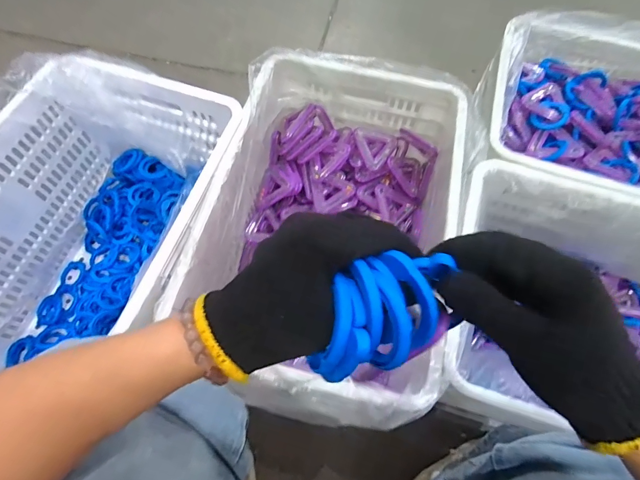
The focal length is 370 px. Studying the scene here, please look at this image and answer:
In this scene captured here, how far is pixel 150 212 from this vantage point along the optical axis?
0.823 meters

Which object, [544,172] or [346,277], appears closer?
[346,277]

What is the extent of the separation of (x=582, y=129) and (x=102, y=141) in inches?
37.91

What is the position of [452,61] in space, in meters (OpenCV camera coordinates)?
(0.549, -0.739, 1.520)

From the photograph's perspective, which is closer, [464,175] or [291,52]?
[464,175]

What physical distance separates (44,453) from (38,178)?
0.654 metres

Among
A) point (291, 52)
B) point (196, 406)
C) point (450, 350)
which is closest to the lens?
point (196, 406)

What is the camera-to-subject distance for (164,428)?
12.12 inches

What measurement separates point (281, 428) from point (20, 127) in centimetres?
68.1

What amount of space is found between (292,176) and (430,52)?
1.159 meters

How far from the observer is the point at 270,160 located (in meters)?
0.780

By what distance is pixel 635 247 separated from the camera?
62.9 cm

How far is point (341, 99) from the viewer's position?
28.47 inches

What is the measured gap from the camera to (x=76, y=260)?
0.836 m

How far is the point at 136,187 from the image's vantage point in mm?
848

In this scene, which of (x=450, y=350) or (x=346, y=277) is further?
(x=450, y=350)

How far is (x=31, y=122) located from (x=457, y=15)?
1496 millimetres

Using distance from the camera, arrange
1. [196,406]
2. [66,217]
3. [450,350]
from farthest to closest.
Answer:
[66,217] → [450,350] → [196,406]

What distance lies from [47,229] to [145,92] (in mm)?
339

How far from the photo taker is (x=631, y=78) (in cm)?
75.3

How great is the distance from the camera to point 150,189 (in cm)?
84.8

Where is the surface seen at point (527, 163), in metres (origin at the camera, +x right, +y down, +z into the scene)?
(0.329, -0.121, 0.577)

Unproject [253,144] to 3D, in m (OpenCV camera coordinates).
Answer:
(-0.115, -0.167, 0.653)
